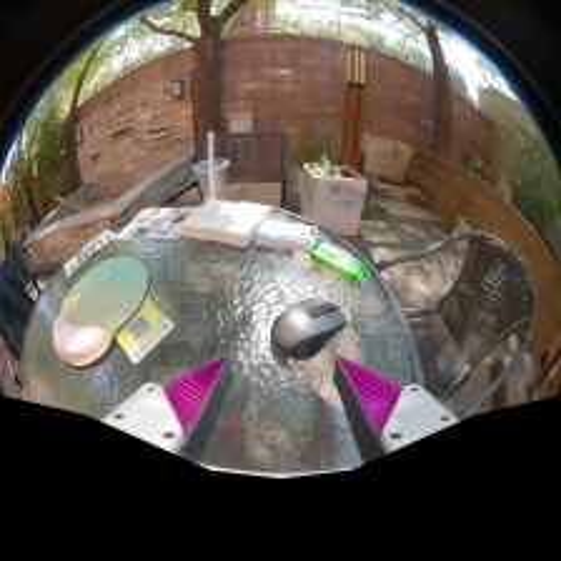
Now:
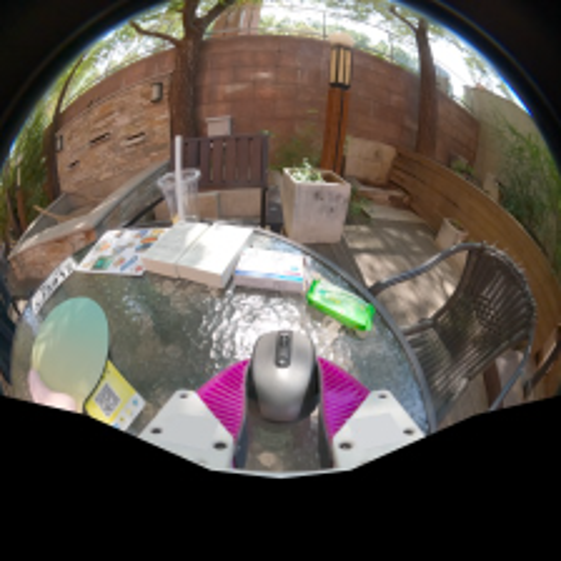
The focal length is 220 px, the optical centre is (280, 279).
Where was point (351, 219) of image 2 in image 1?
[369, 214]
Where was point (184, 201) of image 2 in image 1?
[215, 185]
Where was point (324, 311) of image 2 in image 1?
[324, 263]
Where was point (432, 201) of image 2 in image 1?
[447, 200]
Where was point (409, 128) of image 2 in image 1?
[426, 128]
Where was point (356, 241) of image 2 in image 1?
[373, 235]
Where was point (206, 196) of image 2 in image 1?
[230, 189]
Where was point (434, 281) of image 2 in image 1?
[446, 276]
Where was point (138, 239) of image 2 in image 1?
[174, 214]
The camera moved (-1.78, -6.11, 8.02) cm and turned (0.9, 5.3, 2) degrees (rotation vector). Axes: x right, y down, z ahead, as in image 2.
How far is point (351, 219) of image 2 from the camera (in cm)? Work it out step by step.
In image 1: (369, 214)
Lens distortion: too large to triangulate
Estimated depth ~ 220.7 cm
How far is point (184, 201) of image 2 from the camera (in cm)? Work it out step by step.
In image 1: (215, 185)
Lens distortion: too large to triangulate
Estimated depth ~ 37.3 cm
